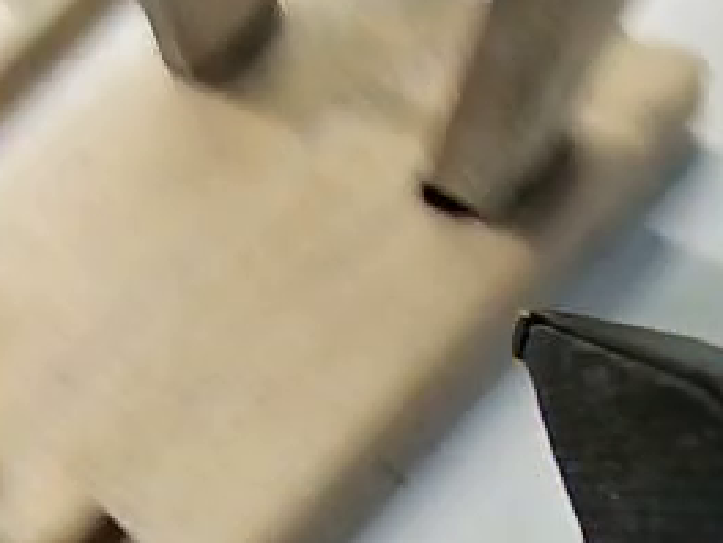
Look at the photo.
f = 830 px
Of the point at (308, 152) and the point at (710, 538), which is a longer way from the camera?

point at (308, 152)

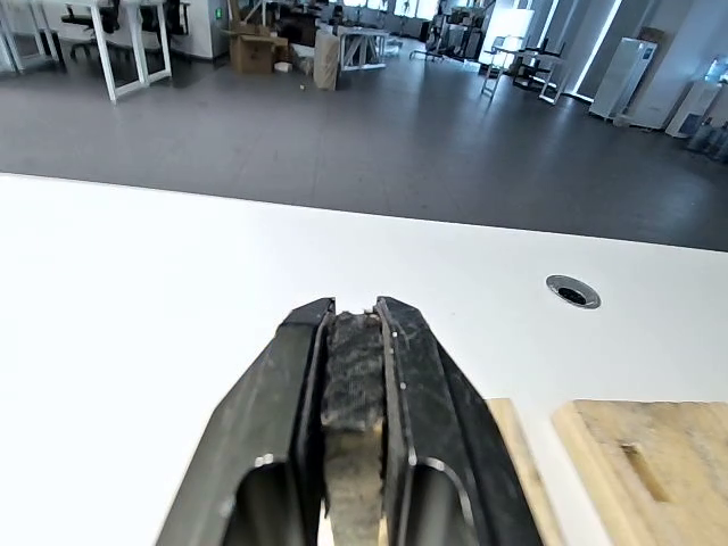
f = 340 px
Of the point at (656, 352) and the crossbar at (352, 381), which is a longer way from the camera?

point at (656, 352)

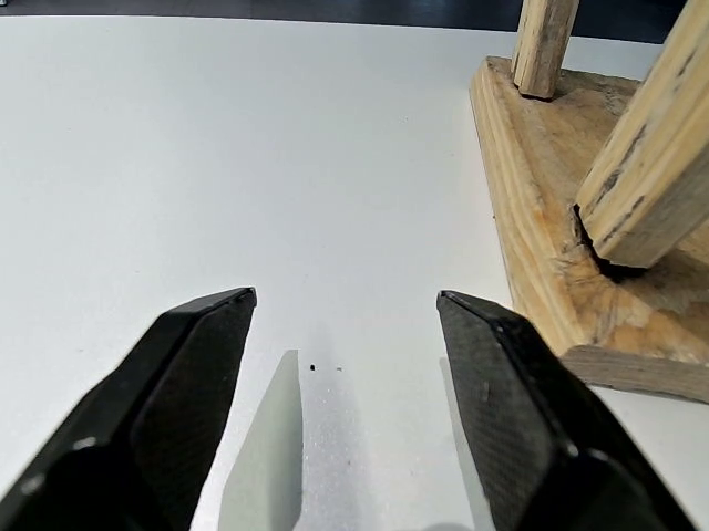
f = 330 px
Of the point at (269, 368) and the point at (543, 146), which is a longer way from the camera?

point at (543, 146)

